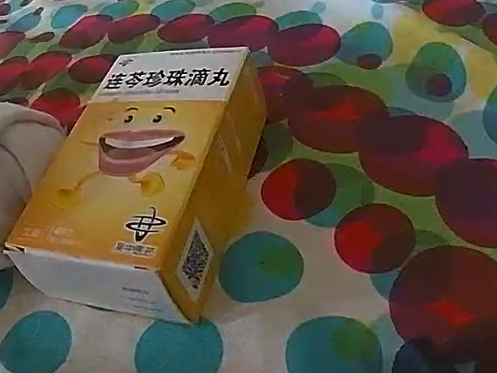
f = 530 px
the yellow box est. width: 2 in
